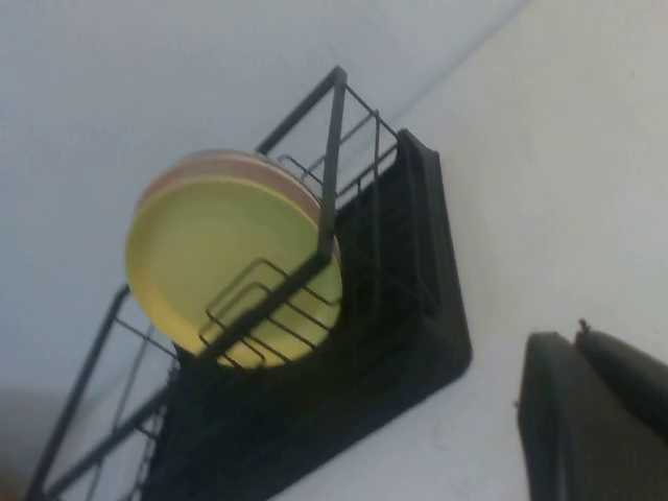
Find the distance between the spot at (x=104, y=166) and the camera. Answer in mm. About 829 mm.
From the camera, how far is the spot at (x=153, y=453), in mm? About 710 mm.
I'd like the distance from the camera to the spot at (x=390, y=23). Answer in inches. About 28 in.
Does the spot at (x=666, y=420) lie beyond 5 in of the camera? No.
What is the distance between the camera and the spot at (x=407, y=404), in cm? About 44 cm.
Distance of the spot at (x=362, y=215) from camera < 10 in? No.
